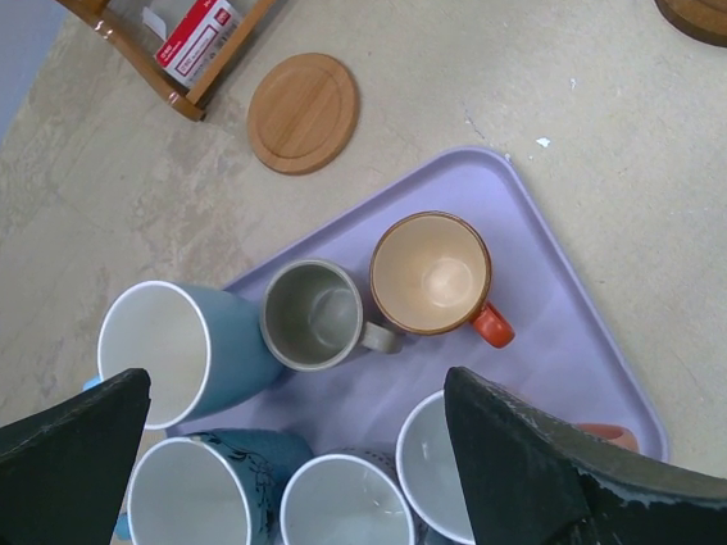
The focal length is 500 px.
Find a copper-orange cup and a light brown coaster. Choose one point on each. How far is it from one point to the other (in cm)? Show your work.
Copper-orange cup: at (431, 273), depth ≈ 30.7 cm
Light brown coaster: at (301, 112), depth ≈ 36.3 cm
Offset in the image plane ≈ 14.6 cm
Depth offset = 36.3 - 30.7 = 5.6 cm
Distance = √(offset in the image plane² + depth offset²) = √(14.6² + 5.6²) = 15.6 cm
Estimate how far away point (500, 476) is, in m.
0.104
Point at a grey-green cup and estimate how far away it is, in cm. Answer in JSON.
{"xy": [314, 314], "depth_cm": 33.8}
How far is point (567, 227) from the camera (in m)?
0.286
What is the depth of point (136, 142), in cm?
44.2
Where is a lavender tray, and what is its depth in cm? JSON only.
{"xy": [548, 331], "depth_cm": 28.3}
